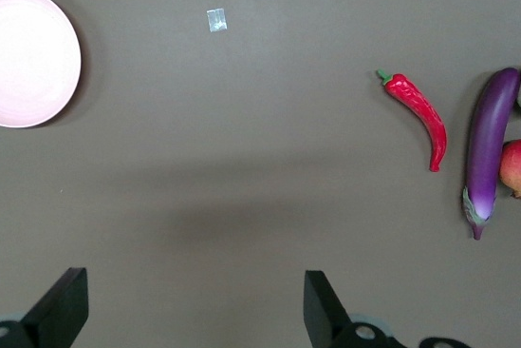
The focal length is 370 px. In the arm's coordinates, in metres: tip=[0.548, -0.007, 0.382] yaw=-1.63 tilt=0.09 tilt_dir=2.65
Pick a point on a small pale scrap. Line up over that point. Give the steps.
Small pale scrap: pixel (216, 20)
Where the gripper would land: (223, 135)
Gap right in the image ~ -0.006 m
Gap up in the image ~ 0.167 m
Image right, in the arm's axes = (cos(yaw), sin(yaw)) = (cos(-1.63), sin(-1.63)) = (-0.059, -0.998)
Image up, in the arm's axes = (-sin(yaw), cos(yaw)) = (0.998, -0.059)
Move = gap right * image right + gap up * image up = -0.006 * (-0.059, -0.998) + 0.167 * (0.998, -0.059) = (0.167, -0.004) m
Goal = tip + move = (0.548, -0.007) + (0.167, -0.004) = (0.715, -0.011) m
Length of the move = sqrt(0.167**2 + (-0.004)**2) = 0.167 m
Lined up already (within 0.02 m)? 0.167 >= 0.02, so no
